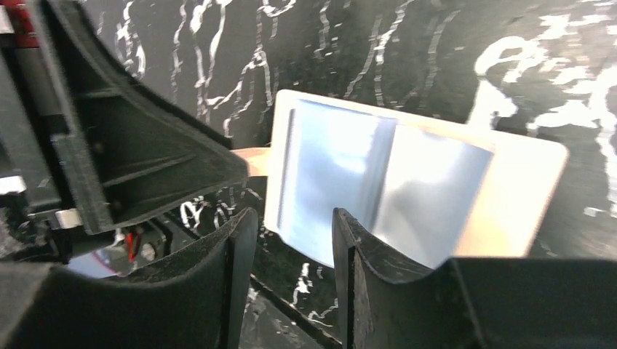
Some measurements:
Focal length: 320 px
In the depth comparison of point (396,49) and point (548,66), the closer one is point (548,66).
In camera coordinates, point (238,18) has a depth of 22.3cm.
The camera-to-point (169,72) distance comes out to 27.8cm.
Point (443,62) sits 15.7cm from the camera.
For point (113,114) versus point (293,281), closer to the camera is point (113,114).
